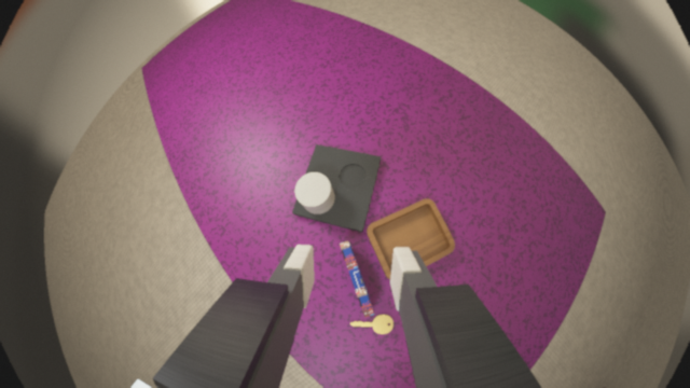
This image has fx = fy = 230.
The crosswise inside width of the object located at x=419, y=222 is 6.3 centimetres.
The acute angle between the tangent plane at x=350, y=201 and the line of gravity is 90 degrees.
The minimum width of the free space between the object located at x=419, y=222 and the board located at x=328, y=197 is 0.5 centimetres.
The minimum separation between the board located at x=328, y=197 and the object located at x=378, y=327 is 10.7 centimetres.
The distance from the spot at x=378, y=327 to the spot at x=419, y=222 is 14.1 centimetres.
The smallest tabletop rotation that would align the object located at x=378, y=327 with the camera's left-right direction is 3 degrees.
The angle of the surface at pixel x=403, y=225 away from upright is 90 degrees.
